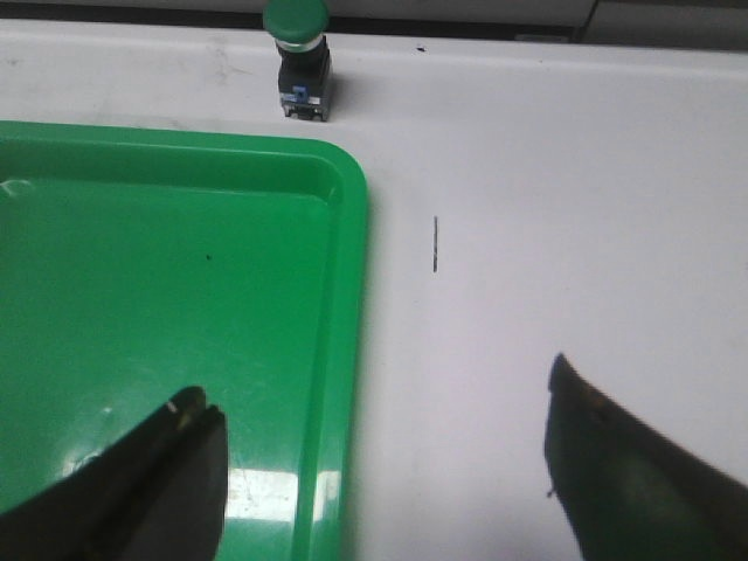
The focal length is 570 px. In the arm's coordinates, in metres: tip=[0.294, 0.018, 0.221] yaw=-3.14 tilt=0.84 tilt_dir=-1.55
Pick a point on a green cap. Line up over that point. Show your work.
Green cap: at (289, 20)
Where the gripper would land: (394, 512)
Gap right in the image ≈ -0.052 m
Gap up in the image ≈ 0.249 m
Image right, in the arm's axes = (cos(yaw), sin(yaw)) = (cos(-3.14), sin(-3.14)) = (-1.000, -0.002)
Image up, in the arm's axes = (-sin(yaw), cos(yaw)) = (0.002, -1.000)
Move = gap right * image right + gap up * image up = -0.052 * (-1.000, -0.002) + 0.249 * (0.002, -1.000) = (0.052, -0.249) m
Goal = tip + move = (0.294, 0.018) + (0.052, -0.249) = (0.346, -0.231) m
Distance to move = sqrt(0.052^2 + (-0.249)^2) = 0.254 m
Already lined up (within 0.02 m)? 0.254 >= 0.02, so no
